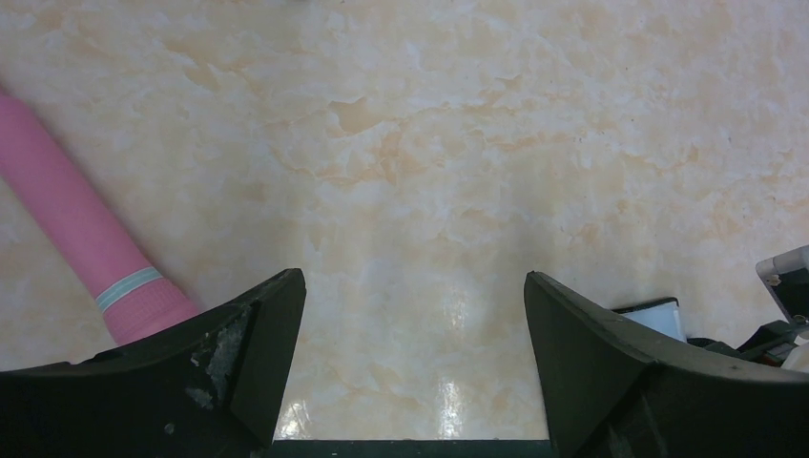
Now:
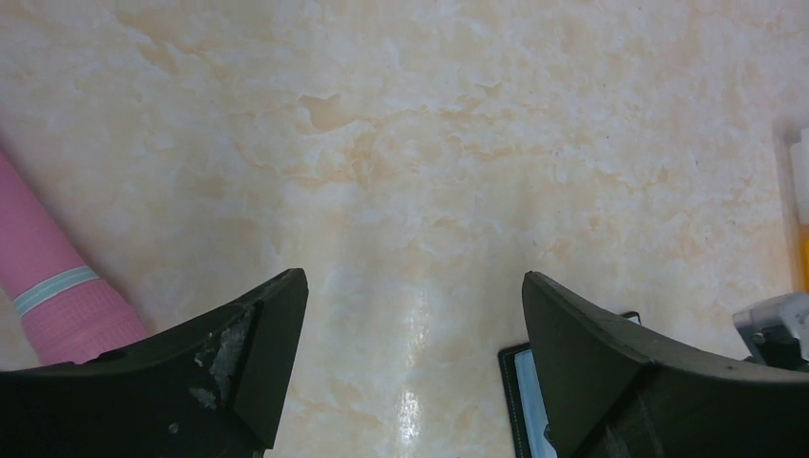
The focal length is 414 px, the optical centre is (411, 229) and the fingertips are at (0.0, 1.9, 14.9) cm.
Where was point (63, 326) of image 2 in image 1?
[136, 320]
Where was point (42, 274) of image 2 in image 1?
[116, 275]
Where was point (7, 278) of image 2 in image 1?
[88, 279]
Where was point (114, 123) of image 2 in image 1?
[167, 139]
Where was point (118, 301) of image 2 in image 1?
[180, 296]
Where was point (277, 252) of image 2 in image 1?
[316, 248]
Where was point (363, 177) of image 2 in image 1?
[392, 174]
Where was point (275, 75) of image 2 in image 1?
[305, 85]
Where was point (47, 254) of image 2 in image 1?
[119, 258]
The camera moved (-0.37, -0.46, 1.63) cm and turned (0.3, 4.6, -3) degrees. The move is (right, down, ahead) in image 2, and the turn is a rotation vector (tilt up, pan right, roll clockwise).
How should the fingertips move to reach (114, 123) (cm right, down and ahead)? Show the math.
In image 1: (167, 139)
Lens distortion: small
With the camera's turn undone = (167, 139) rotated by (-0.3, -4.6, 3) degrees = (126, 122)
Disparity in x = 126 − 114 = 12 px
Pixels from centre = 126 − 411 = -285 px
Depth = (focal length × move right − pixels from centre × move ahead) / disparity = (414 × (-0.37) − (-285) × 1.63) / 12 = (-153.18 − (-464.55)) / 12 = 311.37 / 12 = 25.9 cm
Right of the camera ≈ -18.8 cm
Down from the camera ≈ -6.7 cm
From the fingertips = (right, down, depth) − fingertips = (-18.8, -6.7, 25.9) − (0.0, 1.9, 14.9) = (-18.8, -8.6, 11.0) cm
Is that point where the fingertips would close? no
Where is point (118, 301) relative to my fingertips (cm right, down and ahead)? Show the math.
In image 1: (180, 296)
Lens distortion: small
With the camera's turn undone = (180, 296) rotated by (-0.3, -4.6, 3) degrees = (131, 288)
Disparity in x = 131 − 118 = 13 px
Pixels from centre = 131 − 411 = -280 px
Depth = (focal length × move right − pixels from centre × move ahead) / disparity = (414 × (-0.37) − (-280) × 1.63) / 13 = (-153.18 − (-456.4)) / 13 = 303.22 / 13 = 23.3 cm
Right of the camera ≈ -16.7 cm
Down from the camera ≈ 4.1 cm
From the fingertips = (right, down, depth) − fingertips = (-16.7, 4.1, 23.3) − (0.0, 1.9, 14.9) = (-16.7, 2.2, 8.4) cm
Is that point where the fingertips would close? no
